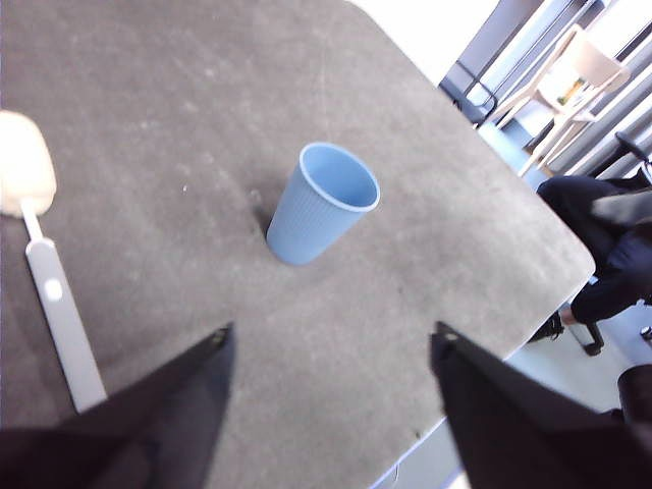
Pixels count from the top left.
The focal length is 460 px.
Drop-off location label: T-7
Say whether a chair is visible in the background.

Yes, a chair is visible.

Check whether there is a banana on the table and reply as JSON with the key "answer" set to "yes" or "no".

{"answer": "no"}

Is the handle at 64,326 less than 60 centimetres away from the gripper tips or not? Return JSON.

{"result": true}

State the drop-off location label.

The drop-off location label is T-7.

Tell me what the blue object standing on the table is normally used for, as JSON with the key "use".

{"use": "holding drinks"}

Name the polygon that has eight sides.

An octagon

